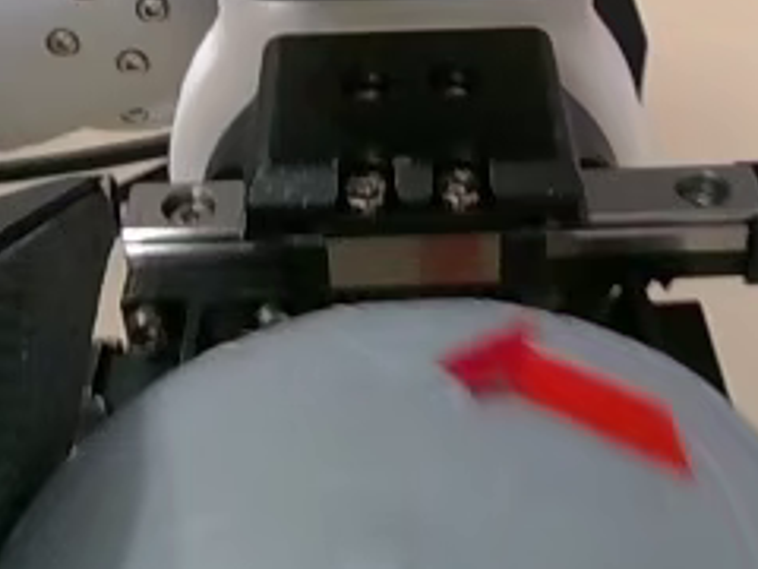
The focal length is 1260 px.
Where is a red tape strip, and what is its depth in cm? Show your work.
Pixel: (503, 368)
Endpoints: (467, 348), (677, 429)
Size in pixels = sqrt((677 - 467)^2 + (429 - 348)^2) = 225 px
True size ≈ 1.4 cm
Depth = focal length * true size / size in pixels = 1260 * 1.4 / 225 = 7.8 cm
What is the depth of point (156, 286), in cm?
13.7
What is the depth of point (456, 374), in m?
0.082
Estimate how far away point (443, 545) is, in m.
0.071
